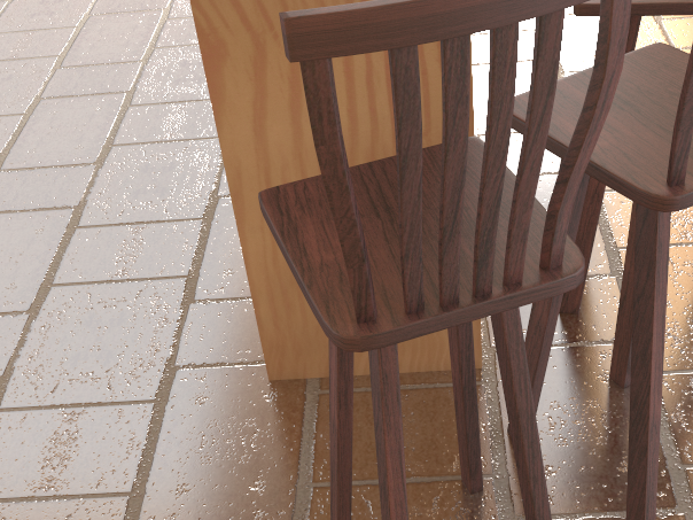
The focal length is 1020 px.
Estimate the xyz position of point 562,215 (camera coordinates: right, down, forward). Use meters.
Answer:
(0.29, -0.06, 1.35)

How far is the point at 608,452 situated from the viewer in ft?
7.36

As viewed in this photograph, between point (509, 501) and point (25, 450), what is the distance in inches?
45.7

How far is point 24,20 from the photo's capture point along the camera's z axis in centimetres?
474

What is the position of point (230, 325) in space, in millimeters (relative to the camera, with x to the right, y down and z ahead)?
(-315, 177, 2759)

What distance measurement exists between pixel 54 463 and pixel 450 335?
108 centimetres

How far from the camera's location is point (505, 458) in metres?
2.27

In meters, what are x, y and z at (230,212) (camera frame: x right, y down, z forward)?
(-0.37, -0.15, 3.22)

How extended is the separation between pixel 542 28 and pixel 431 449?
1389mm

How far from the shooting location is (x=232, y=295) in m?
2.87

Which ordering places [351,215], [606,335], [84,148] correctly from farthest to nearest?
[84,148], [606,335], [351,215]

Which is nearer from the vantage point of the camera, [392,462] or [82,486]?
[392,462]

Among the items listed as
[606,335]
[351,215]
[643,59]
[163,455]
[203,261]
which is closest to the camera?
[351,215]

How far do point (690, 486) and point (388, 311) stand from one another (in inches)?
43.6

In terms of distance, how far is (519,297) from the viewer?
4.54 feet

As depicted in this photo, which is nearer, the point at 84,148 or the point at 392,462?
the point at 392,462

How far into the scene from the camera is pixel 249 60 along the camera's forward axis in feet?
6.73

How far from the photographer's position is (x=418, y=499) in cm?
220

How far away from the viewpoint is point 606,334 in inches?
101

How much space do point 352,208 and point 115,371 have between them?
1.61m

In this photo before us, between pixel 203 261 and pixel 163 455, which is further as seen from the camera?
pixel 203 261

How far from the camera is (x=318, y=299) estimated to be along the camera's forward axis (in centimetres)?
141

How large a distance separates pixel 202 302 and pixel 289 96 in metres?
0.93
